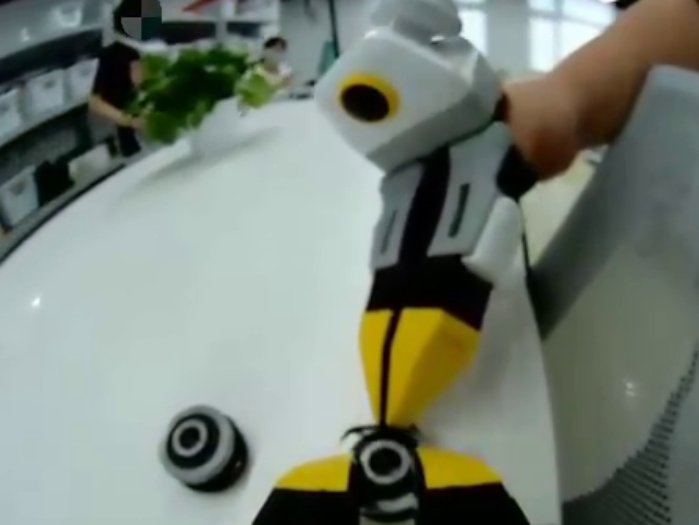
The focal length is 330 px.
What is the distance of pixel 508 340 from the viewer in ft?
0.576

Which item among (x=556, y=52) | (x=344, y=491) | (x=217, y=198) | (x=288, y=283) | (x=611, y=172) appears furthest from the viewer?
(x=556, y=52)

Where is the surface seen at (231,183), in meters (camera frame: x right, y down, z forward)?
(-0.186, -0.128, 0.496)

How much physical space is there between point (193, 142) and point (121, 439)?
0.720 meters

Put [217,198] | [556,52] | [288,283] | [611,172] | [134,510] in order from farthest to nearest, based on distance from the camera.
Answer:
[556,52] > [217,198] > [288,283] > [611,172] > [134,510]

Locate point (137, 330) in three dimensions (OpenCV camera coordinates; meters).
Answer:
(-0.173, 0.050, 0.228)

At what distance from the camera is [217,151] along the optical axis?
2.408 ft

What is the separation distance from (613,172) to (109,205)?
0.839 m

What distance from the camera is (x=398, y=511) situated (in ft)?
0.317

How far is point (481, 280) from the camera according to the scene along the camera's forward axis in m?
0.118

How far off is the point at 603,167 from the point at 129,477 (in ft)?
1.139

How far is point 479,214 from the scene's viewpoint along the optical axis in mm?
116

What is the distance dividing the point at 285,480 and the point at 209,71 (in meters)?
0.740

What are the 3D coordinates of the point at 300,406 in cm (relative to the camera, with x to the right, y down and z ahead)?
(-2.6, 7.3, 15.9)

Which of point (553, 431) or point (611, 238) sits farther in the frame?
point (611, 238)

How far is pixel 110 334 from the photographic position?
0.754ft

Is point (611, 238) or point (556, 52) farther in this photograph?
point (556, 52)

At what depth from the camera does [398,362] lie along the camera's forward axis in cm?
12.3

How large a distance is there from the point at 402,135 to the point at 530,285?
0.157 metres

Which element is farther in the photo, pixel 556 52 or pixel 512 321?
pixel 556 52

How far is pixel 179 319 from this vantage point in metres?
0.232

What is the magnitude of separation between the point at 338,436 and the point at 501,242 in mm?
112

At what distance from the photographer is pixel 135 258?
13.30 inches
